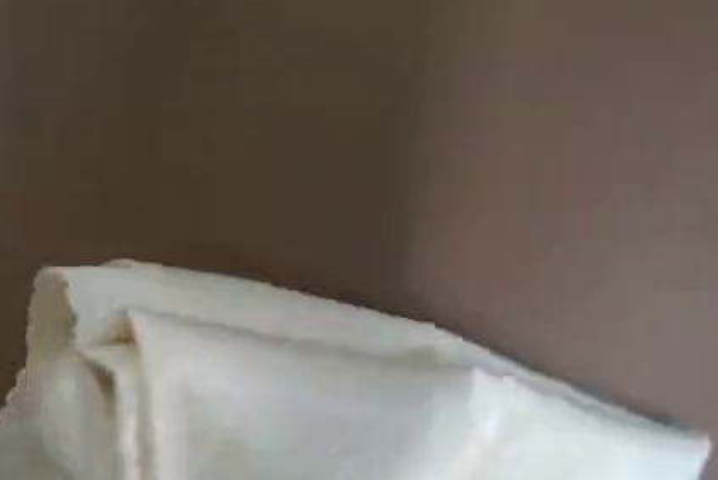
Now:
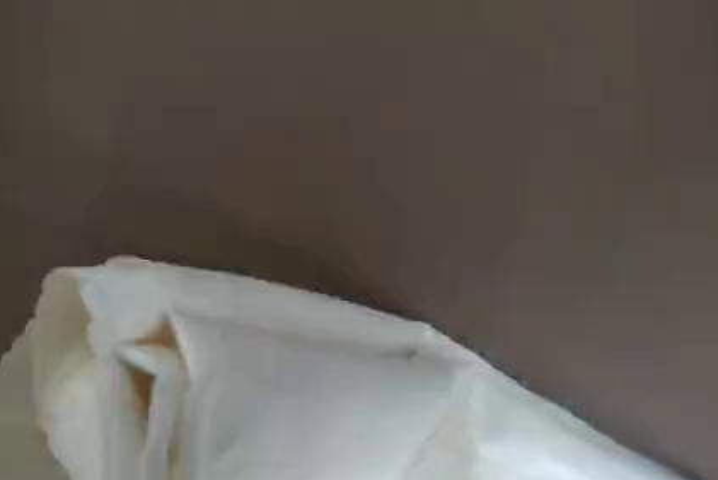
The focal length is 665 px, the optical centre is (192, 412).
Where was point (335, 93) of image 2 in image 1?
[491, 209]
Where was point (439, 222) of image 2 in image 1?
[575, 306]
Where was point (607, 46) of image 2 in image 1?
[690, 127]
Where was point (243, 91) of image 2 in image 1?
[417, 223]
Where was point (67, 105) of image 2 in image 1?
[265, 267]
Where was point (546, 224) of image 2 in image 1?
[651, 287]
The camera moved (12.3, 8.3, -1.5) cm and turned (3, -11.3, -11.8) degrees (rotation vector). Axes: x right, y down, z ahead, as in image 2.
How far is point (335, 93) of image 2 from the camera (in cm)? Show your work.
Same point in image 1: (491, 209)
Lens distortion: small
With the camera's turn undone = (491, 209) rotated by (-3, 11.3, 11.8) degrees = (698, 310)
Disparity in x = 698 − 335 = 363 px
Pixels from centre = 698 − 192 = 506 px
Depth = (focal length × move right − pixels from centre × move ahead) ÷ disparity = (665 × 12.3 − 506 × (-1.5)) ÷ 363 = (8179.5 − (-759)) ÷ 363 = 8938.5 ÷ 363 = 24.6 cm
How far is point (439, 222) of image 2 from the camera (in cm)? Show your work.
Same point in image 1: (575, 306)
Lens distortion: small
With the camera's turn undone = (575, 306) rotated by (-3, 11.3, 11.8) degrees = (785, 435)
Disparity in x = 785 − 439 = 346 px
Pixels from centre = 785 − 192 = 593 px
Depth = (focal length × move right − pixels from centre × move ahead) ÷ disparity = (665 × 12.3 − 593 × (-1.5)) ÷ 346 = (8179.5 − (-889.5)) ÷ 346 = 9069 ÷ 346 = 26.2 cm
